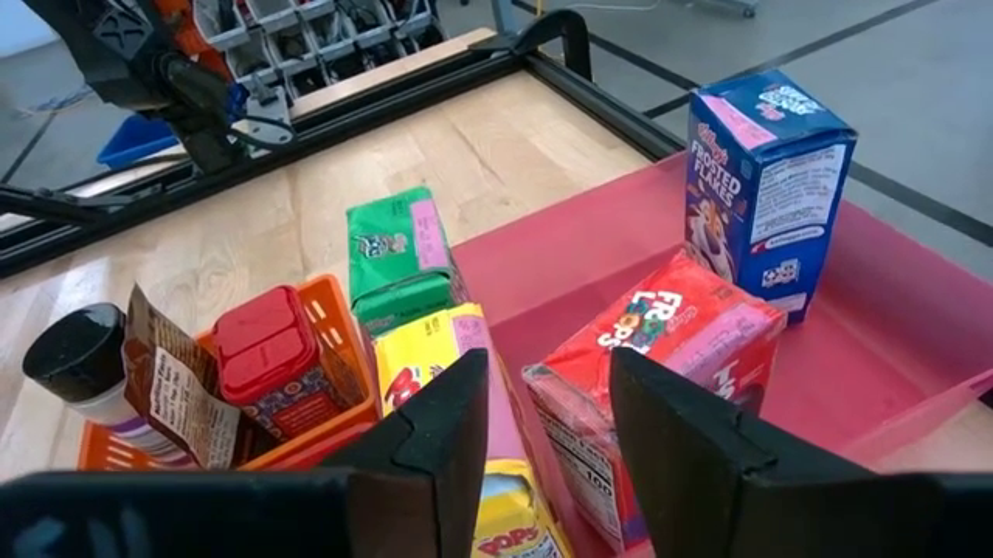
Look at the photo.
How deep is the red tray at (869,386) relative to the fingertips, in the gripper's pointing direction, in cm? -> About 11.7 cm.
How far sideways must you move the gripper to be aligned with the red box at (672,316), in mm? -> 42 mm to the right.
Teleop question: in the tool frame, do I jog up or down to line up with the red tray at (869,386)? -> Down.
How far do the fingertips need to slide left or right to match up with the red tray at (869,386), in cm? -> 17.2 cm to the right.
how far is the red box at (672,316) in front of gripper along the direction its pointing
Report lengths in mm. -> About 44 mm.
